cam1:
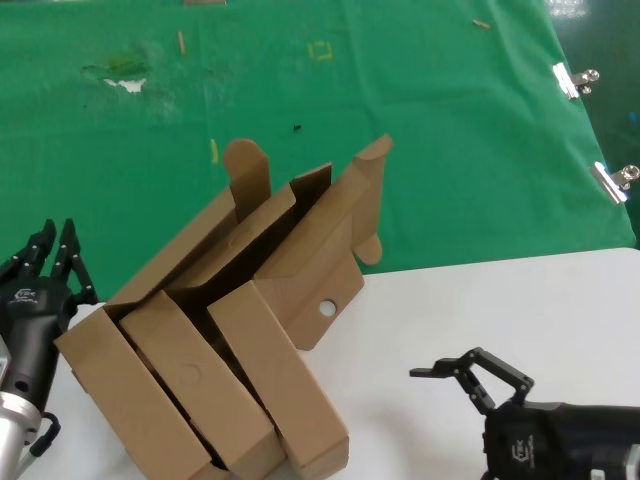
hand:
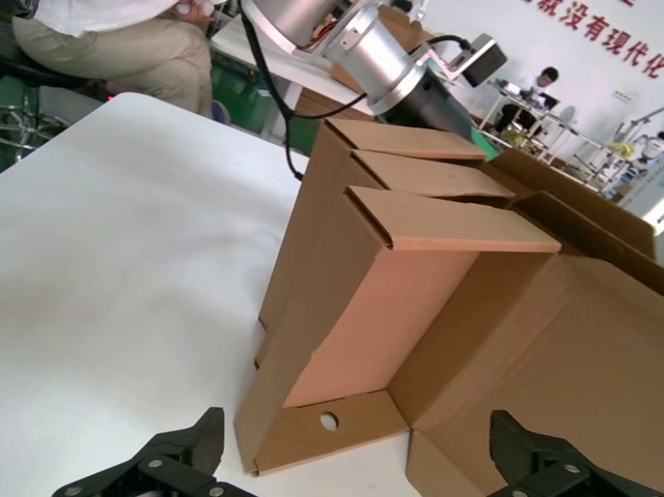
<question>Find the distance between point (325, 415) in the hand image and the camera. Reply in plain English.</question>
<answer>The depth of point (325, 415) in the hand image is 403mm.</answer>
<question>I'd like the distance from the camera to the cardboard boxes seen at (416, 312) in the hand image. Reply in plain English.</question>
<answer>Measured from the camera, the cardboard boxes seen at (416, 312) in the hand image is 381mm away.</answer>
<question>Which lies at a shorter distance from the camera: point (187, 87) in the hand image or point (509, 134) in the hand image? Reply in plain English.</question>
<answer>Out of point (187, 87) in the hand image and point (509, 134) in the hand image, closest to the camera is point (187, 87) in the hand image.</answer>
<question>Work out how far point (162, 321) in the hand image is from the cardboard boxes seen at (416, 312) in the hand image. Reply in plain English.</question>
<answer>The cardboard boxes seen at (416, 312) in the hand image lies at a distance from point (162, 321) in the hand image of about 250mm.</answer>
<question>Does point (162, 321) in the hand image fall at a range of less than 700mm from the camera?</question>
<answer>Yes.</answer>
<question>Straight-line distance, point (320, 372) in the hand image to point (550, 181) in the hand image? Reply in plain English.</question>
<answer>A string stretched from point (320, 372) in the hand image to point (550, 181) in the hand image would measure 273mm.</answer>
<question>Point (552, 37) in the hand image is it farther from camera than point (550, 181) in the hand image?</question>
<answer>Yes.</answer>
